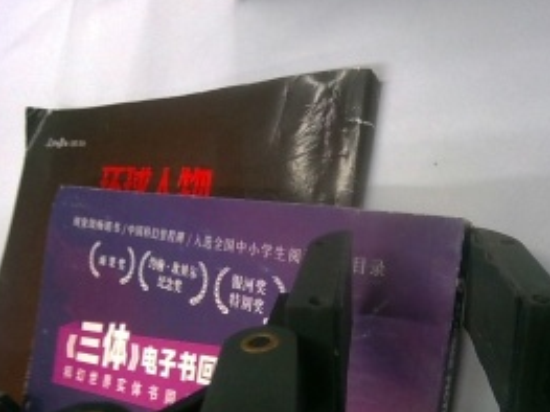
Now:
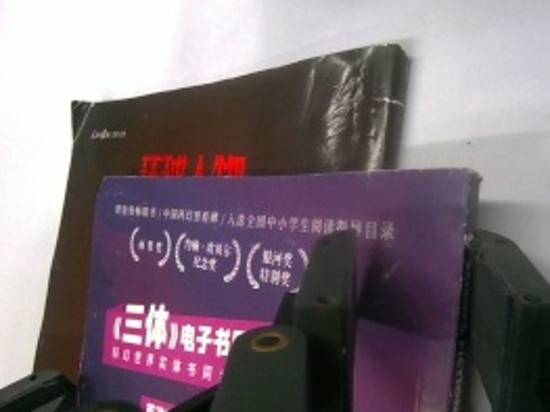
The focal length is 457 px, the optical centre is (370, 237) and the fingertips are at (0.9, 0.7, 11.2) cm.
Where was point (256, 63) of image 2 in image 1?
[225, 79]
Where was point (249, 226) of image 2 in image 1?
[218, 249]
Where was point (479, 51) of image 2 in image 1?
[447, 78]
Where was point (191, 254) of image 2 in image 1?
[155, 273]
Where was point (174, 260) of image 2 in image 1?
[137, 278]
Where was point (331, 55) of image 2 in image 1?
[304, 75]
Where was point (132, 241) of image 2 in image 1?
[92, 256]
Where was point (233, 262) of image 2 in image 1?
[199, 285]
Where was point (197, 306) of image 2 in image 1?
[160, 328]
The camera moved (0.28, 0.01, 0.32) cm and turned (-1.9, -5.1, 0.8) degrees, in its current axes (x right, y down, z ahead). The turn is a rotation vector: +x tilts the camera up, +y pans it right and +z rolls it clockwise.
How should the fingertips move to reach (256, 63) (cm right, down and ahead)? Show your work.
In image 1: (225, 79)
Lens distortion: small
Corrected for the turn = (225, 79) rotated by (1.9, 5.1, -0.8) degrees = (265, 68)
Disparity in x = 265 - 256 = 9 px, too small to triangulate
Depth ≈ 16.7 cm
Right of the camera = (x - centre x) × depth / focal length = (256 - 370) × 16.7 / 457 = -4.2 cm
Down from the camera = (y - centre y) × depth / focal length = (63 - 237) × 16.7 / 457 = -6.4 cm
From the fingertips = (right, down, depth) - fingertips = (-4.2, -6.4, 16.7) - (0.9, 0.7, 11.2) = (-5.1, -7.1, 5.5) cm
Between the fingers? no
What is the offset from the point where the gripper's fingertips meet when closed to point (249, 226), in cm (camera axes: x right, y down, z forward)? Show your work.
In image 1: (218, 249)
Lens distortion: small
Corrected for the turn = (218, 249) rotated by (1.9, 5.1, -0.8) degrees = (262, 236)
Disparity in x = 262 - 249 = 13 px
Pixels from centre = 262 - 370 = -108 px
Depth = (focal length × move right - pixels from centre × move ahead) / disparity = (457 × 0.28 - (-108) × 0.32) / 13 = (127.96 - (-34.56)) / 13 = 162.52 / 13 = 12.5 cm
Right of the camera = (x - centre x) × depth / focal length = (249 - 370) × 12.5 / 457 = -3.3 cm
Down from the camera = (y - centre y) × depth / focal length = (226 - 237) × 12.5 / 457 = -0.3 cm
From the fingertips = (right, down, depth) - fingertips = (-3.3, -0.3, 12.5) - (0.9, 0.7, 11.2) = (-4.2, -1.0, 1.3) cm
Between the fingers? no
